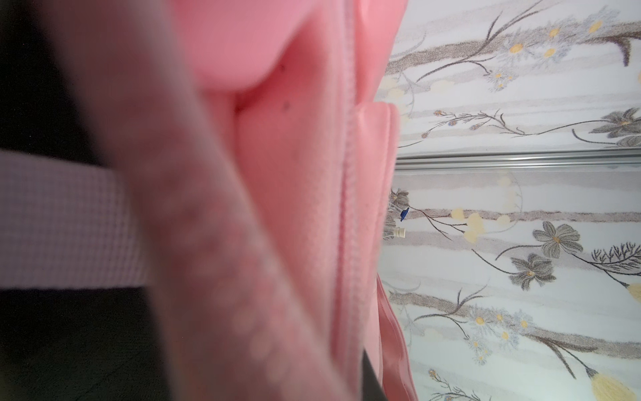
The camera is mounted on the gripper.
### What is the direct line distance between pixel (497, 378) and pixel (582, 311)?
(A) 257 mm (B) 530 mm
(A) 257 mm

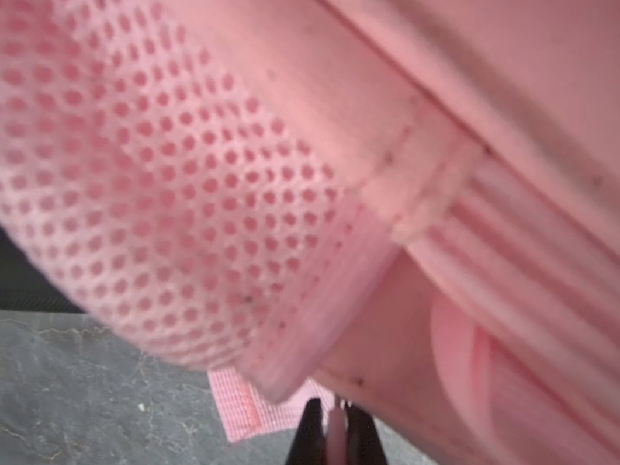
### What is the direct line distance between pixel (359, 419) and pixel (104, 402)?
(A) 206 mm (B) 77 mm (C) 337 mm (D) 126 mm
(D) 126 mm

